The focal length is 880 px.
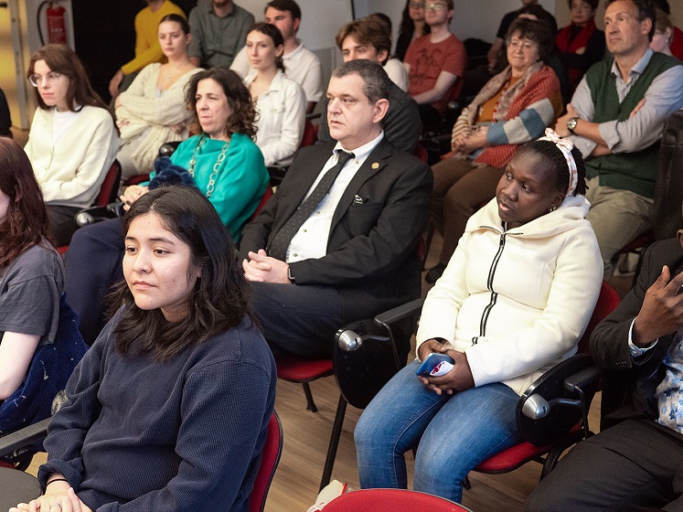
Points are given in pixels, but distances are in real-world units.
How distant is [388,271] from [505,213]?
50 centimetres

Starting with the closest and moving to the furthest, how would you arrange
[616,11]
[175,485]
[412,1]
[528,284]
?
1. [175,485]
2. [528,284]
3. [616,11]
4. [412,1]

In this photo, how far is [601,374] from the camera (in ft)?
7.15

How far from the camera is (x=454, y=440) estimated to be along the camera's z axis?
7.05ft

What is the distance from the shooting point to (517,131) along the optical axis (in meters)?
4.09

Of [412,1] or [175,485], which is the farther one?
[412,1]

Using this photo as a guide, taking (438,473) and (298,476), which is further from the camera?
(298,476)

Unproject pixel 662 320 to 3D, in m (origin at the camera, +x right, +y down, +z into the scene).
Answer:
(0.70, 0.14, 1.98)

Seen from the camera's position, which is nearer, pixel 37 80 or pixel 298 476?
pixel 298 476

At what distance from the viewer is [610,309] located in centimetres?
239

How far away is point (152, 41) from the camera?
596cm

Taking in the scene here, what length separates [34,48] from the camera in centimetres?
672

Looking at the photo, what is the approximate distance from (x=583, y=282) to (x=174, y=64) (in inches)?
122

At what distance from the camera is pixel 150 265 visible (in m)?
1.73

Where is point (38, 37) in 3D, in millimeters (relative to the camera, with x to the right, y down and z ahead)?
(-2377, -1714, 6830)

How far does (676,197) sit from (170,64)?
9.16 feet

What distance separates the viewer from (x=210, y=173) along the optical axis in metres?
3.24

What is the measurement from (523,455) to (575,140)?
1.96 m

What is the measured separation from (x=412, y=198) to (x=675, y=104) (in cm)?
137

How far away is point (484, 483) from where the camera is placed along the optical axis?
2.75 meters

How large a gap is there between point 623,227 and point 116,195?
2.13 meters

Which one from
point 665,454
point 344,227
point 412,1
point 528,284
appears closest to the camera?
point 665,454

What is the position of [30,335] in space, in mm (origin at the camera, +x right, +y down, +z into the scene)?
(-739, 188, 2066)
